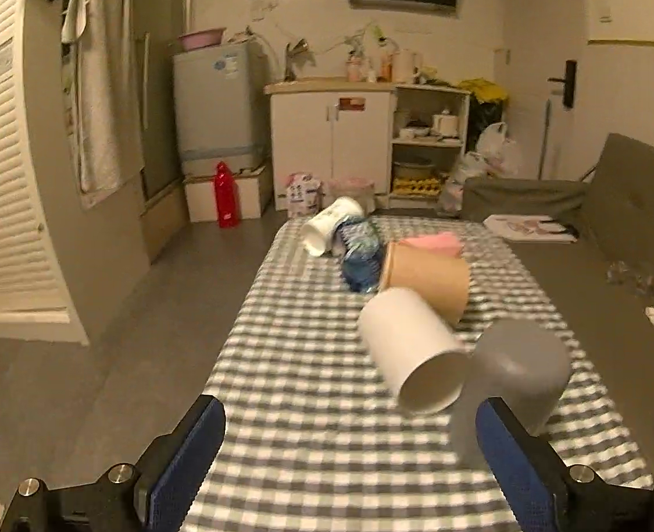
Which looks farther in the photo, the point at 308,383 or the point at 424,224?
the point at 424,224

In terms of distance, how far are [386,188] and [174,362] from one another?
163.6 centimetres

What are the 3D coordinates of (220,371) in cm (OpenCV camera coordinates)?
(-10.4, 9.9, 32.5)

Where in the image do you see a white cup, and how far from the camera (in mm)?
[415,357], 245 mm

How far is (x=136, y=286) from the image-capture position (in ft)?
4.93

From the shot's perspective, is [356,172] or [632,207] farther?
[356,172]

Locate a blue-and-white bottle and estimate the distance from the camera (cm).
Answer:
(357, 255), 41.6 cm

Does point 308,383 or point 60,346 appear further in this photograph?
point 60,346

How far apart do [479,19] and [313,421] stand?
2790 mm

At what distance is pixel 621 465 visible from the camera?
0.19m

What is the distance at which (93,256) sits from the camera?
3.899 feet

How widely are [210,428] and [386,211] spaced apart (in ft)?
7.22

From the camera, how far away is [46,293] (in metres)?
1.06

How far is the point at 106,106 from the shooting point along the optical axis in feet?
3.52

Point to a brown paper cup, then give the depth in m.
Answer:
[427, 281], 0.341 m

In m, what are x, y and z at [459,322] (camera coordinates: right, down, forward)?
(0.151, 0.063, 0.384)

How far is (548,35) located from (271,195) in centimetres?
201.6

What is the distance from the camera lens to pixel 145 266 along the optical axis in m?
1.61

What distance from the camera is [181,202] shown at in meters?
2.08

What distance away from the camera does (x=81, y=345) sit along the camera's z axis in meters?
1.13
